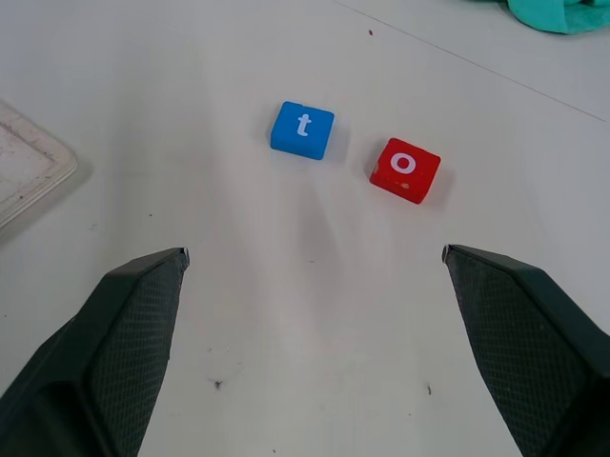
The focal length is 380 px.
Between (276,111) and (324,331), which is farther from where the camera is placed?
(276,111)

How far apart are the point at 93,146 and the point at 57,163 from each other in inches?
0.81

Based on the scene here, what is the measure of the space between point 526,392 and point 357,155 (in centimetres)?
17.0

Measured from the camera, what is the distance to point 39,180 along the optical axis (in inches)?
7.65

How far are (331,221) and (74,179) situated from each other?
5.40 inches

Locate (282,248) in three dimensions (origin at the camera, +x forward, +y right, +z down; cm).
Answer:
(18.9, -0.9, 1.0)

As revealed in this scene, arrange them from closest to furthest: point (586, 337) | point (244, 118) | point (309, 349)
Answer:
point (586, 337) → point (309, 349) → point (244, 118)

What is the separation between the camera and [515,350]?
0.237 ft

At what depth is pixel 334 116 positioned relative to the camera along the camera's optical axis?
0.23 meters

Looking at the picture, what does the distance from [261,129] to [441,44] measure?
165 millimetres

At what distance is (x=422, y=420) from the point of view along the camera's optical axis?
0.15 meters

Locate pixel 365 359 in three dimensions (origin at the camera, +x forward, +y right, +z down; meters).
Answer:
(0.164, 0.029, 0.057)

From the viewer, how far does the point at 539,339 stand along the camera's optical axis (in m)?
0.07

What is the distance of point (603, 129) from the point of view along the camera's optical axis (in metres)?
0.25

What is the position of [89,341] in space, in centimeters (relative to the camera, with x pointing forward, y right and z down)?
(6.0, -3.4, 1.8)

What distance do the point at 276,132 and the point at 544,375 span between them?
0.18 m

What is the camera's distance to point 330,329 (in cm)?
17.0

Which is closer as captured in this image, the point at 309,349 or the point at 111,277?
the point at 111,277

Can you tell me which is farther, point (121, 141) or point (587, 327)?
point (121, 141)

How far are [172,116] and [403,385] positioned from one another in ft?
0.63

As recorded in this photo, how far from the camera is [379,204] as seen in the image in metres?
0.21

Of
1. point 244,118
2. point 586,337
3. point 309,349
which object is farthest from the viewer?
point 244,118

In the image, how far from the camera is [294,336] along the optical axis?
0.17 meters
